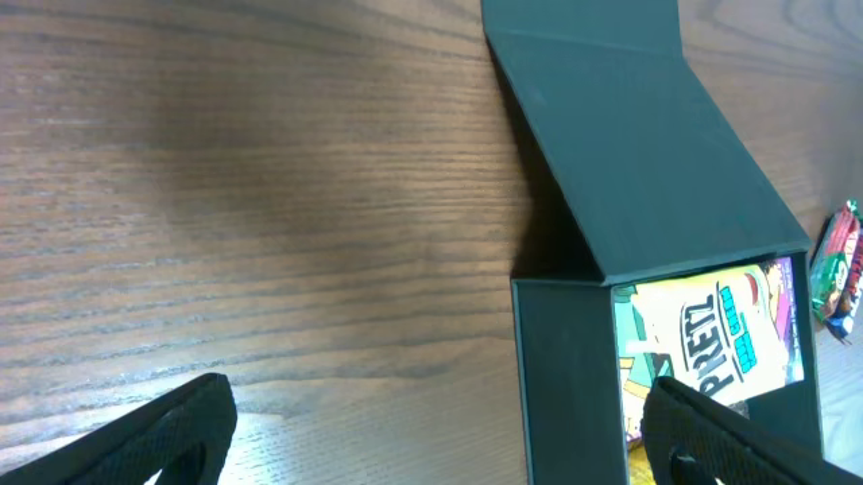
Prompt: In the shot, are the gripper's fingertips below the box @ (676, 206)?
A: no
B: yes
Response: B

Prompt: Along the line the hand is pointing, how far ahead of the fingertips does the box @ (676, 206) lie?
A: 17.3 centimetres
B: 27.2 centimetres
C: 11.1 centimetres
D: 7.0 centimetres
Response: A

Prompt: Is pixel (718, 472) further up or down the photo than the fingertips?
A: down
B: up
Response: A

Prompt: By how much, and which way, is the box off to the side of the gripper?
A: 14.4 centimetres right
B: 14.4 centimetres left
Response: A

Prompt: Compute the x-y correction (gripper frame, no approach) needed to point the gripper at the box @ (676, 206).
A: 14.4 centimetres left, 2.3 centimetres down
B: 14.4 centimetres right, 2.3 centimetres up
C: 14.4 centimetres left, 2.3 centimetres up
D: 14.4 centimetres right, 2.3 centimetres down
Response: D

